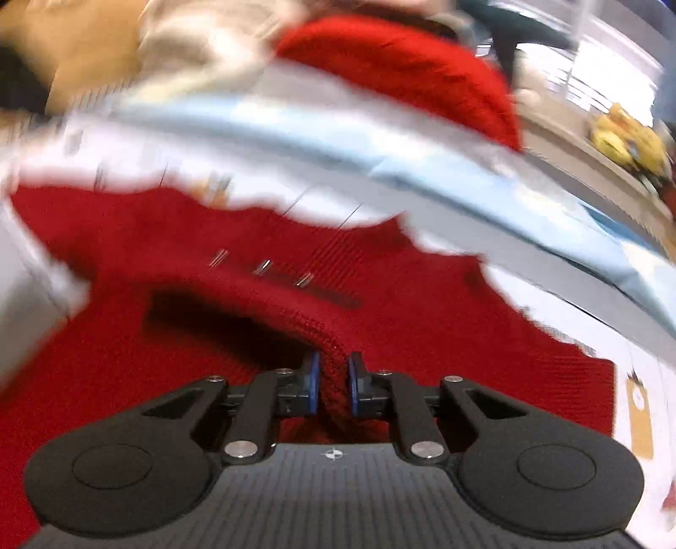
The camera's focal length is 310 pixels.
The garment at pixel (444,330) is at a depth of 0.271 metres.
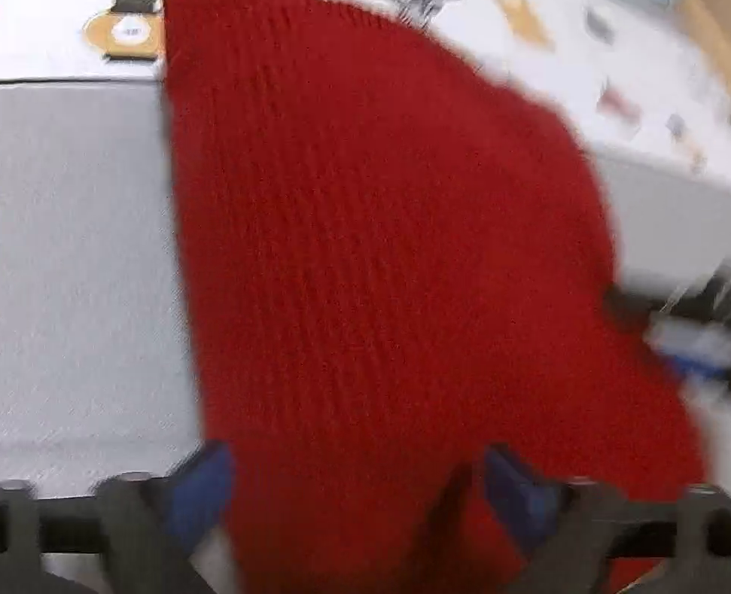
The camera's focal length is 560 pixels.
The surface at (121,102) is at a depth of 0.287 metres.
